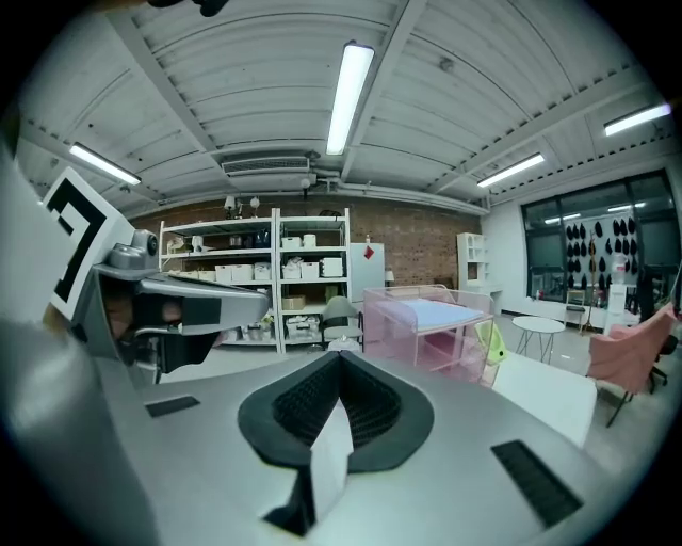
From the look of it, point (412, 203) is 3.14 m from the camera.
In the comparison between point (452, 178) and point (436, 135), the closer to the camera is point (436, 135).
The camera depth at point (383, 240) is 3.02 m.
Looking at point (375, 280) and point (392, 239), the camera sits closer to point (375, 280).
